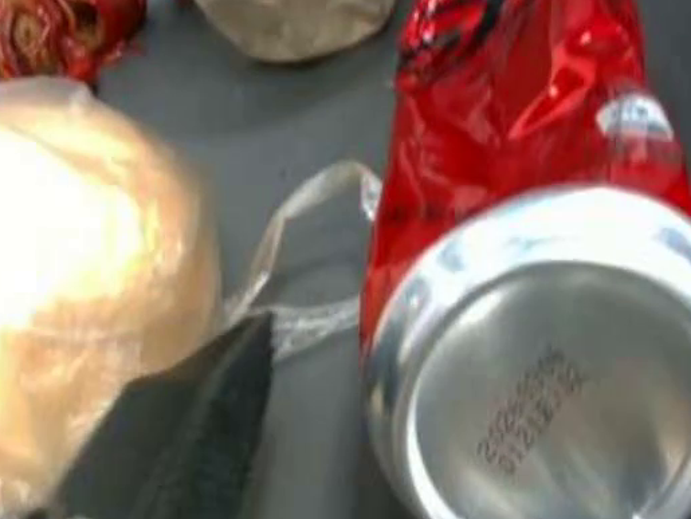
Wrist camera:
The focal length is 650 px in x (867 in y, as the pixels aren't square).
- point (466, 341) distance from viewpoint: 9.0 cm.
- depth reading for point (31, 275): 13.5 cm.
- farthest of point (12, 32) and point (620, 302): Point (12, 32).
